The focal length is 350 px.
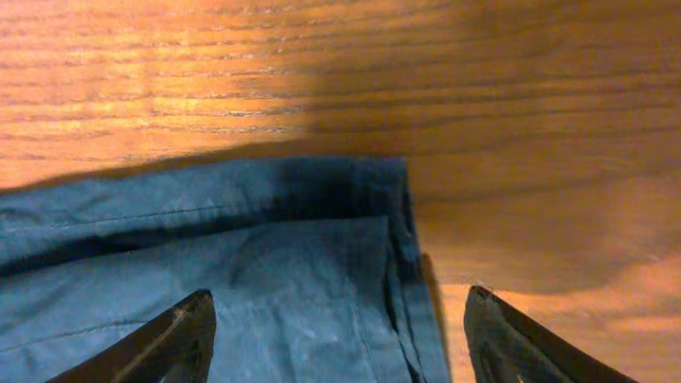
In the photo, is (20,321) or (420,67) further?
(20,321)

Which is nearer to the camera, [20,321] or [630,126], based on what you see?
[630,126]

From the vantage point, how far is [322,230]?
0.407ft

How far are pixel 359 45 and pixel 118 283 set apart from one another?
5.05 inches

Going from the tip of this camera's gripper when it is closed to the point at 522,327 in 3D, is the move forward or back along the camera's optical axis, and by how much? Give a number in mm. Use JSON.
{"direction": "back", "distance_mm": 24}

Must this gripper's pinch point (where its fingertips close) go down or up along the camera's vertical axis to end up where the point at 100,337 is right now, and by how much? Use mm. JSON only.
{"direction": "down", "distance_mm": 26}

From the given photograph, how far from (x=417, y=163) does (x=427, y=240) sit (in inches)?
1.12

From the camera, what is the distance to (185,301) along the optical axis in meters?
0.09

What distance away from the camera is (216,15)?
12.3cm

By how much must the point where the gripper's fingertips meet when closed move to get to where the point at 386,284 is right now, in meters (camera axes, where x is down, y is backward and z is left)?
(0.000, -0.031, -0.018)

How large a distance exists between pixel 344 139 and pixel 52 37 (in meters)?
0.12

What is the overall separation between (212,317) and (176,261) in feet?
0.15

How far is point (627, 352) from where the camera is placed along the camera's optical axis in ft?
0.41

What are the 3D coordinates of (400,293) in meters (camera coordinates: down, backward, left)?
(0.038, -0.126, -0.023)

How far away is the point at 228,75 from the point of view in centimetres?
12.6

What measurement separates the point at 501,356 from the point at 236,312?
0.10 meters

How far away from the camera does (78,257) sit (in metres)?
0.14

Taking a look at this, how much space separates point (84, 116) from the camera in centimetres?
13.2

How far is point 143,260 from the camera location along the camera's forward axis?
0.436 ft

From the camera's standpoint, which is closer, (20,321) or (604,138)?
(604,138)

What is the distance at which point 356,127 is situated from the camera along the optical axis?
0.12 m

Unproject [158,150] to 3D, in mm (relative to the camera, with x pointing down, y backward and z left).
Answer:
(-15, -130, 68)

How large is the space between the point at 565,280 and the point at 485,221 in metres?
0.04

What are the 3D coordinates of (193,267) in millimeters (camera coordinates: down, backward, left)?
(29, -130, 55)

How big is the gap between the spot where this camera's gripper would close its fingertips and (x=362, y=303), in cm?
3.3
